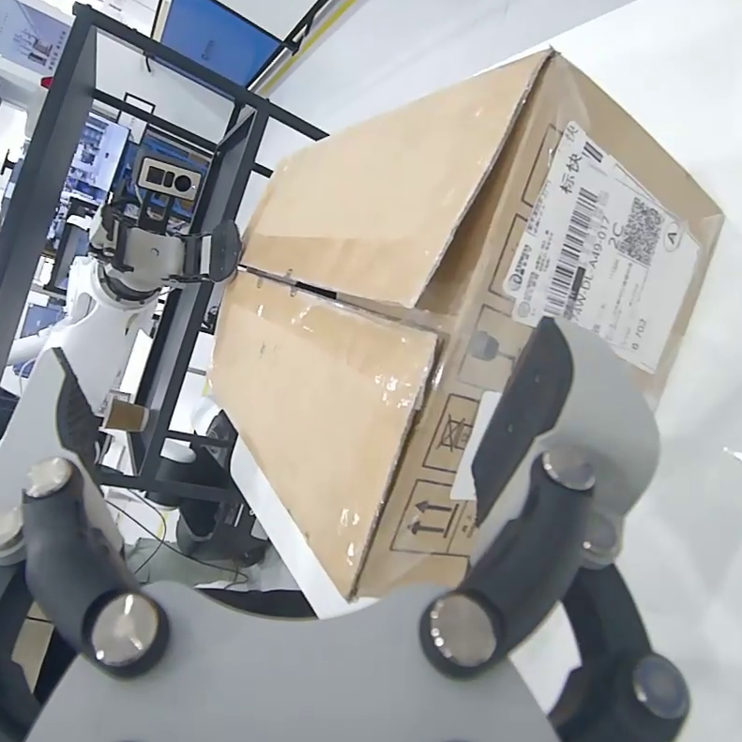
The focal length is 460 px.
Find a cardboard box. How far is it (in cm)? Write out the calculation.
Location: (355, 399)
Opposite edges: (263, 471), (637, 125)
Span in pixels = √((637 - 263)² + (471 - 125)²) = 510 px
Physical span ≈ 27.3 cm
Distance = focal length · physical span / span in pixels = 460 · 27.3 / 510 = 24.6 cm
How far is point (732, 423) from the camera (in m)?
0.219
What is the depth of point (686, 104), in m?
0.274
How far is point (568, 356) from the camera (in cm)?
8.3
